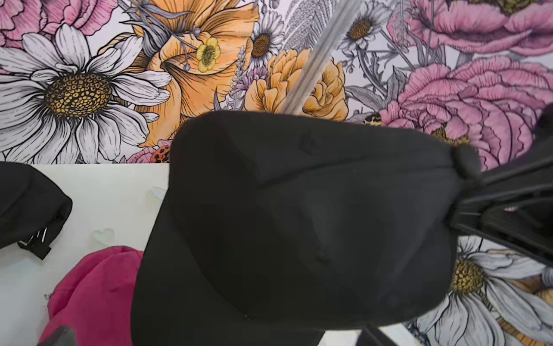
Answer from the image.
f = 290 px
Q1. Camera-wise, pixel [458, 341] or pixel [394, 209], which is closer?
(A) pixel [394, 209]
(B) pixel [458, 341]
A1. A

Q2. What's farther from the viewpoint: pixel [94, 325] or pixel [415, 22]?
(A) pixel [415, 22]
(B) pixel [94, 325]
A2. A

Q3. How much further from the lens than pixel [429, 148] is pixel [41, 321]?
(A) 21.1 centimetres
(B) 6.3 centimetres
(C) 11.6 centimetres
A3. C

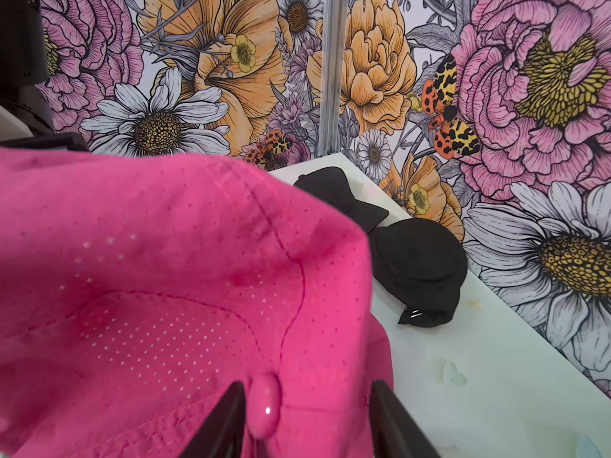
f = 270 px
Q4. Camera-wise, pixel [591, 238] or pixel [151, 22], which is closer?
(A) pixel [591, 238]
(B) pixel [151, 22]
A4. A

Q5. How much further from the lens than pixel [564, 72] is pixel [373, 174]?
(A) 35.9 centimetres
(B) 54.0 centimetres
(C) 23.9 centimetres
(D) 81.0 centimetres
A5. A

